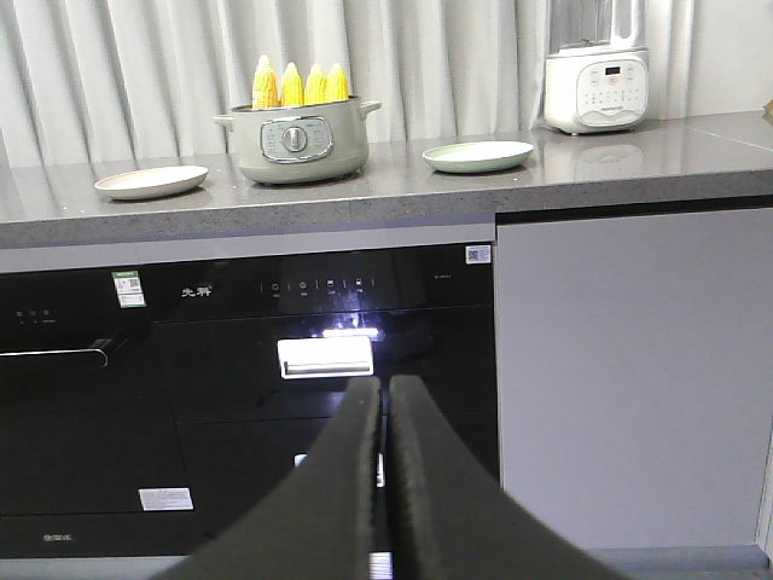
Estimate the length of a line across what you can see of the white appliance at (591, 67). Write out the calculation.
True size ≈ 20.7 cm
Endpoints: (546, 67), (646, 67)
Size in the image = 646 − 546 = 100 px
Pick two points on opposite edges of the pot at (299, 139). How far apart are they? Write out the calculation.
True size ≈ 12.6 cm
Endpoints: (297, 106), (303, 182)
Size in the image = √((303 − 297)² + (182 − 106)²) = 76 px
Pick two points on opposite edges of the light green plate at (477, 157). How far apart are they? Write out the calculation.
True size ≈ 19.5 cm
Endpoints: (423, 157), (527, 157)
Size in the image = 527 − 423 = 104 px
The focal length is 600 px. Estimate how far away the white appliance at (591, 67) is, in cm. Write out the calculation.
Depth = focal length × true size ÷ size in the image = 600 × 20.7 ÷ 100 = 124.2 cm
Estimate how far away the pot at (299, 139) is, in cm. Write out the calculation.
Depth = focal length × true size ÷ size in the image = 600 × 12.6 ÷ 76 = 99.5 cm
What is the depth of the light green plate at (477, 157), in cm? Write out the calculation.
Depth = focal length × true size ÷ size in the image = 600 × 19.5 ÷ 104 = 112.5 cm
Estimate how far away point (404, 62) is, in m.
1.479
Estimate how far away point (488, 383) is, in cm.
105.2
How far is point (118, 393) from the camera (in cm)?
109.7
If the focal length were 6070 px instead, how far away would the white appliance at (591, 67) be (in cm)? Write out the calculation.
Depth = focal length × true size ÷ size in the image = 6070 × 20.7 ÷ 100 = 1256.5 cm
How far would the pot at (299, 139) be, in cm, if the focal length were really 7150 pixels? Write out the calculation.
Depth = focal length × true size ÷ size in the image = 7150 × 12.6 ÷ 76 = 1185.4 cm
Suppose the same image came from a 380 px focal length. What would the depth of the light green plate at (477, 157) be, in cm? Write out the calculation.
Depth = focal length × true size ÷ size in the image = 380 × 19.5 ÷ 104 = 71.2 cm
